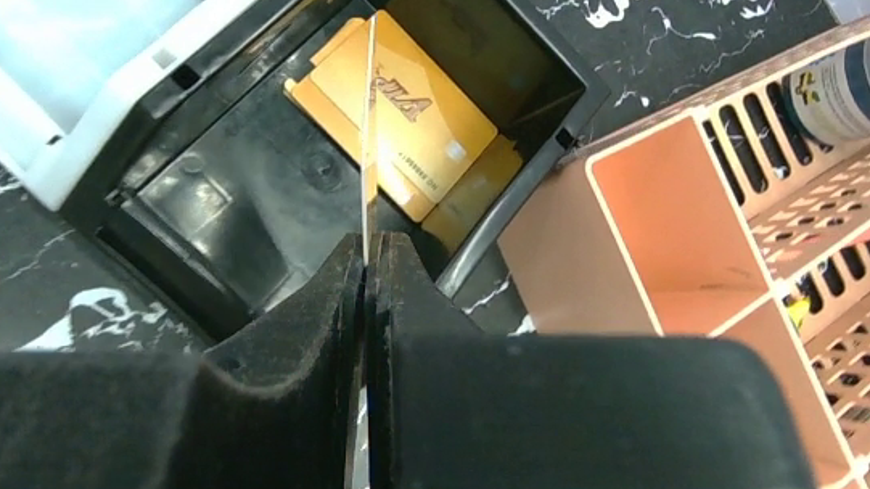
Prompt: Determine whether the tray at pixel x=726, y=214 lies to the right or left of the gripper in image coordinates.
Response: Right.

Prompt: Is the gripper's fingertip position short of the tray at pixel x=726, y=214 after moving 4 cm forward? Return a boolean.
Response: True

